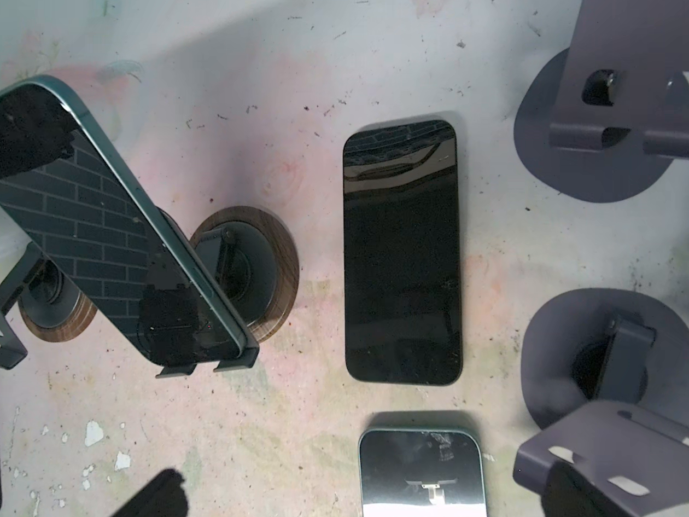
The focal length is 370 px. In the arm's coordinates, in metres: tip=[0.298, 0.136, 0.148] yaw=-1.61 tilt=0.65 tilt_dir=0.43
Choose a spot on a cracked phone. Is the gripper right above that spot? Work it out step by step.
Cracked phone: pixel (424, 510)
Going straight down, the gripper lands at: (427, 388)
Gap right in the image: about -0.004 m
Gap up in the image: about -0.063 m
Image right, in the arm's axes = (cos(yaw), sin(yaw)) = (cos(-1.61), sin(-1.61)) = (-0.039, -0.999)
Image up, in the arm's axes = (-sin(yaw), cos(yaw)) = (0.999, -0.039)
Move = gap right * image right + gap up * image up = -0.004 * (-0.039, -0.999) + (-0.063) * (0.999, -0.039) = (-0.063, 0.006) m
Target = tip + move = (0.298, 0.136) + (-0.063, 0.006) = (0.235, 0.142) m
Distance to move = sqrt((-0.063)^2 + 0.006^2) = 0.063 m
Lined up (within 0.02 m)? 0.063 >= 0.02, so no
